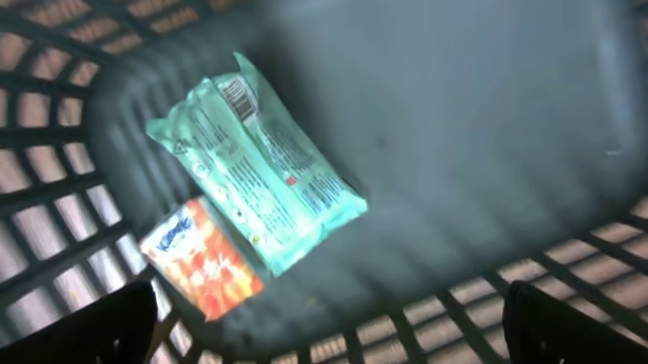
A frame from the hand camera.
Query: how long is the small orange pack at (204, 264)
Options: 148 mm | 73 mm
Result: 73 mm
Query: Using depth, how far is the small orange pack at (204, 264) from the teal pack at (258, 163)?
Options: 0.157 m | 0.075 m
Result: 0.075 m
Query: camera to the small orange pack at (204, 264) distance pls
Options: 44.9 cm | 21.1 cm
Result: 21.1 cm
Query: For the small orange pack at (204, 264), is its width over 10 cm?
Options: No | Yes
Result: No
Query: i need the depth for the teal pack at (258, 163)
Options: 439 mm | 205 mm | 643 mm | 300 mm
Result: 205 mm
